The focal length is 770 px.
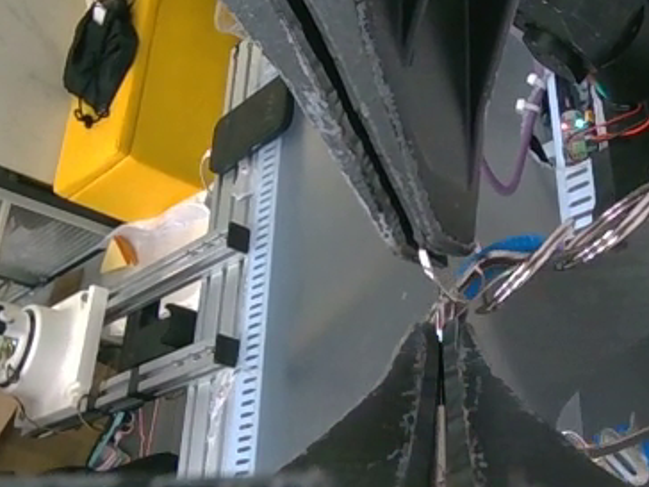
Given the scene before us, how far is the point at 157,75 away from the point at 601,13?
7.687 ft

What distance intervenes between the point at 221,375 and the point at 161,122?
1926 millimetres

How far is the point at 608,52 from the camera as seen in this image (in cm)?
45.5

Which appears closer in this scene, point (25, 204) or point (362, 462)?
point (362, 462)

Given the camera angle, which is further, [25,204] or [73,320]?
[25,204]

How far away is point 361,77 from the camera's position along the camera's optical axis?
0.130 m

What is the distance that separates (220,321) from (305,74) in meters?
0.711

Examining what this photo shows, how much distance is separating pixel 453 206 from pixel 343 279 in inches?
22.08

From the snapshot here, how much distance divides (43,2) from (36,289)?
3.868 feet

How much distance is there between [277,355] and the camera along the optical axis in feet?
2.420

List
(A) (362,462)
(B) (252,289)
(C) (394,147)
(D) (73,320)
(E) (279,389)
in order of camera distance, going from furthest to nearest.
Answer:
(D) (73,320) > (B) (252,289) > (E) (279,389) > (C) (394,147) > (A) (362,462)

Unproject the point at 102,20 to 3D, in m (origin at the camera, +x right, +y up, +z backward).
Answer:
(-0.716, 0.738, -2.687)

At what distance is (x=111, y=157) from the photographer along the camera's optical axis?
2.532 meters

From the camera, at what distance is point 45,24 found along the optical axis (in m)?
2.964

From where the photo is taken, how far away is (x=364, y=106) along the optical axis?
5.21 inches

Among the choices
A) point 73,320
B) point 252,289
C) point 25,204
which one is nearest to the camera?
point 252,289

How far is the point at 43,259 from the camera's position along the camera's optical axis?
10.774 feet

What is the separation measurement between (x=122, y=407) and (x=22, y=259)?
255.7cm

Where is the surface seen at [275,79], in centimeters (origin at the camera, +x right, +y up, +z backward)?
(-5.1, 18.6, -89.3)

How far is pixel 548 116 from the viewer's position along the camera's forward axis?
57.4 cm

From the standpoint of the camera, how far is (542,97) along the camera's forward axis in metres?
0.585

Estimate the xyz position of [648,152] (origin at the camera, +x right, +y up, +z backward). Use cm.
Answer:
(21.7, 6.1, -48.9)
